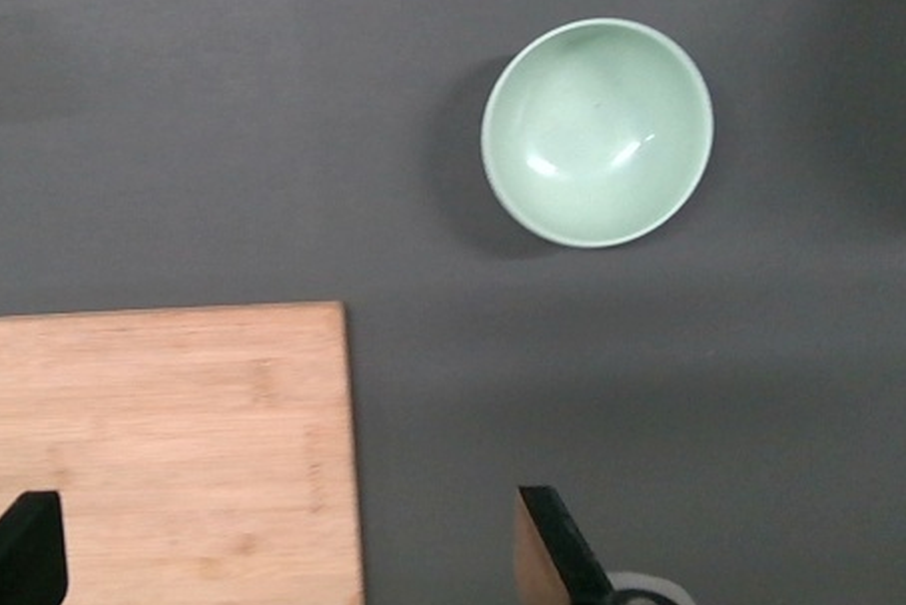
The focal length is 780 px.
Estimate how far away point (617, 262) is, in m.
0.526
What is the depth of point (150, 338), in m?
0.537
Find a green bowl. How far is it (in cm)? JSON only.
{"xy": [599, 116], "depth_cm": 50.3}
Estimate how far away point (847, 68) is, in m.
0.496
